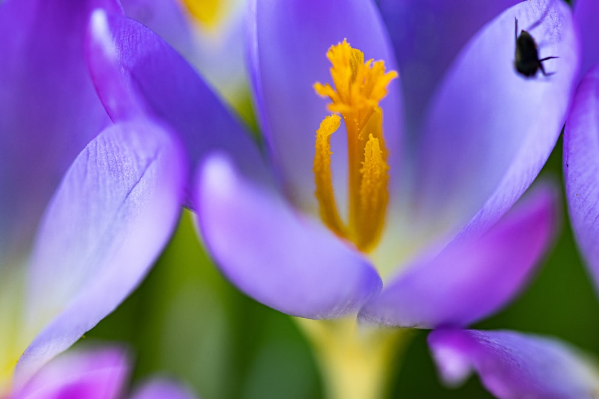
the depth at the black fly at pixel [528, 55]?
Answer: roughly 0.111 m
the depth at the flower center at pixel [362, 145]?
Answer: roughly 0.127 m
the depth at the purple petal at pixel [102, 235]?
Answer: roughly 0.107 m
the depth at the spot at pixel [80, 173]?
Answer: roughly 0.107 m
